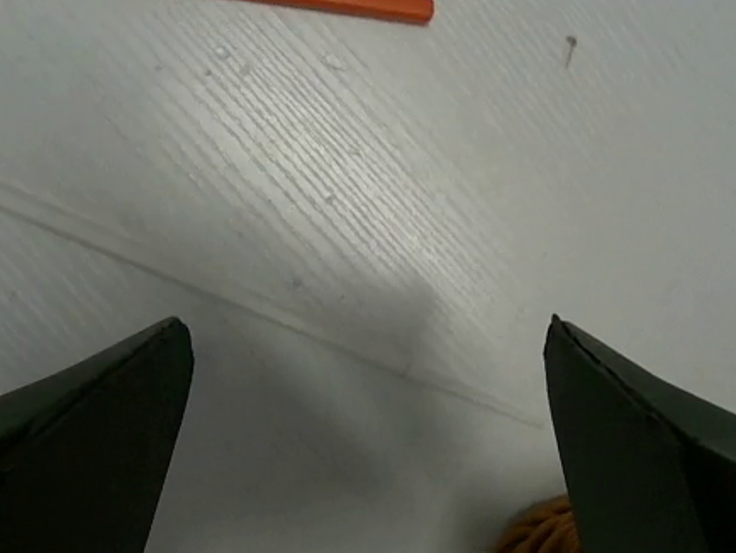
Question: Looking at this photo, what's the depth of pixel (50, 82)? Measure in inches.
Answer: Around 7.4 in.

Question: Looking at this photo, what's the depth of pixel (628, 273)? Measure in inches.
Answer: Around 8.6 in.

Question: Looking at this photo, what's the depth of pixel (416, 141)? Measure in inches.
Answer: Around 8.0 in.

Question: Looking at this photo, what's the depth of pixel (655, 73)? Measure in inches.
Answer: Around 8.5 in.

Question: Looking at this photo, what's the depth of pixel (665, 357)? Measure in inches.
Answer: Around 8.8 in.

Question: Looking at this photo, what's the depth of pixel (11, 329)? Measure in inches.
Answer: Around 7.5 in.

